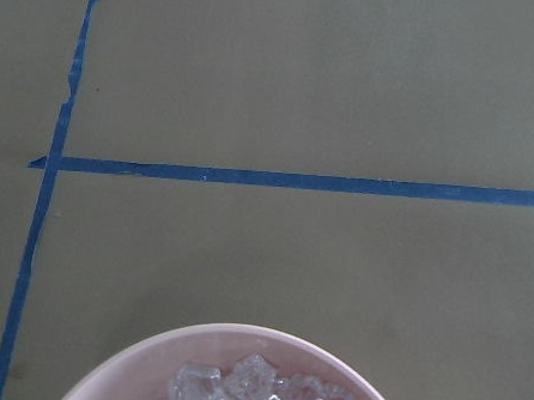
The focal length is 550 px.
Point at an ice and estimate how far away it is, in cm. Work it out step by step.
Position in the image: (248, 382)
Opposite edges: (234, 366), (269, 395)
Apparent span = √((269 − 234)² + (395 − 366)²) = 45 px
Physical span ≈ 2.5 cm
Distance from the camera = focal length × physical span ÷ apparent span = 550 × 2.5 ÷ 45 = 30.6 cm
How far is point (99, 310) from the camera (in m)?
0.363
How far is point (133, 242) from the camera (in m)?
0.376
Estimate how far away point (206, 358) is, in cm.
30.4
